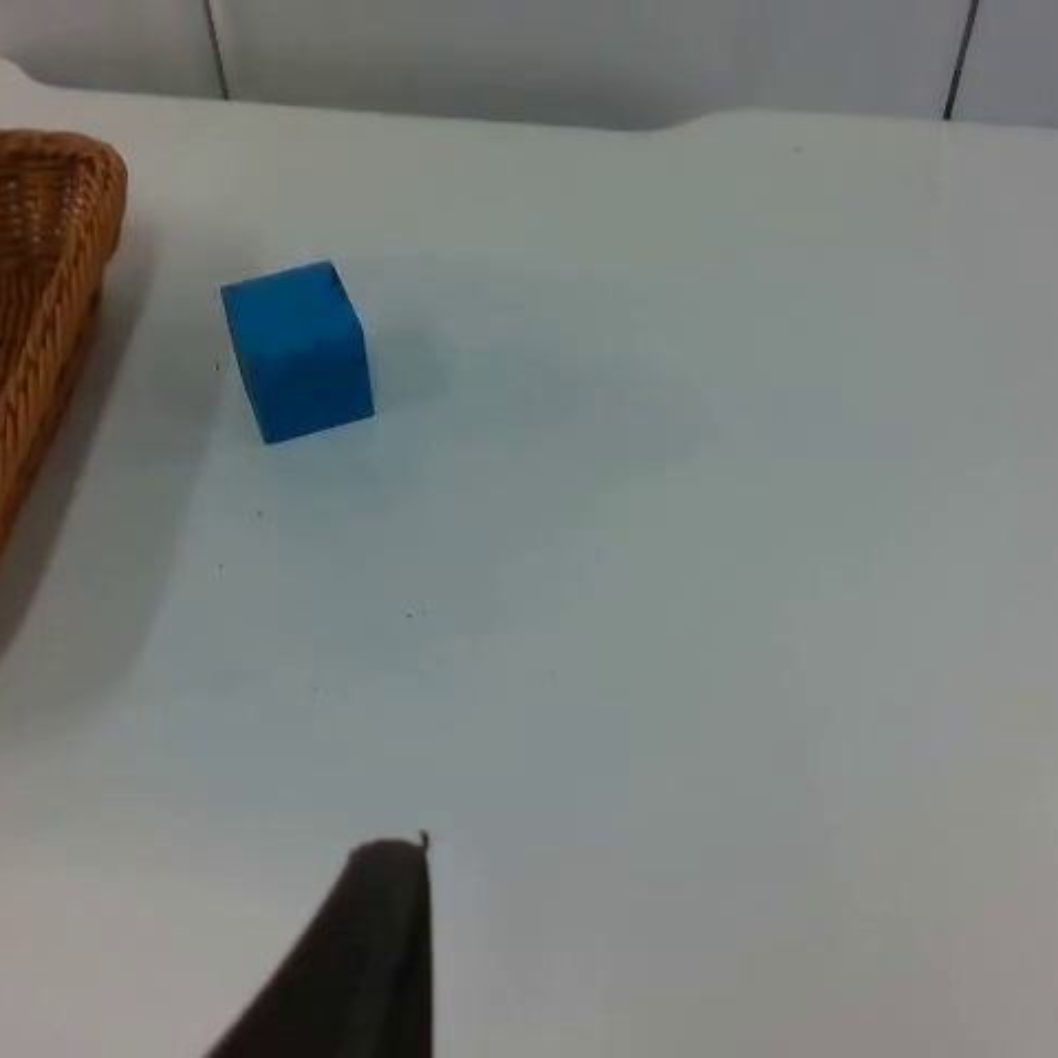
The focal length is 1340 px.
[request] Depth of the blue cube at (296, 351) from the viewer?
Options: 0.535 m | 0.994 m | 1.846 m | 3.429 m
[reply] 0.535 m
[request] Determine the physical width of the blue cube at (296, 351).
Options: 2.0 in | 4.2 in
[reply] 2.0 in
